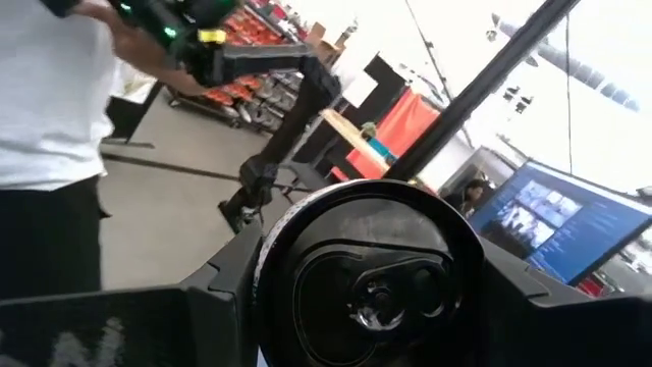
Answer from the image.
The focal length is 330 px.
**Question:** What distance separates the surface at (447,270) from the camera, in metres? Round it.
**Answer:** 0.09 m

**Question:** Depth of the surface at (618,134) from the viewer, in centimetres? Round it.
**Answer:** 349 cm

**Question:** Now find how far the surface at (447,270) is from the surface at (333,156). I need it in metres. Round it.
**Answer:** 3.15 m

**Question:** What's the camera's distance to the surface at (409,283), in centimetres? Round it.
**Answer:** 9 cm

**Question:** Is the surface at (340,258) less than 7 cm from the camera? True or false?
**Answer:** False

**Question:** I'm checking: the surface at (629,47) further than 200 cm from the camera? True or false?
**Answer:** True

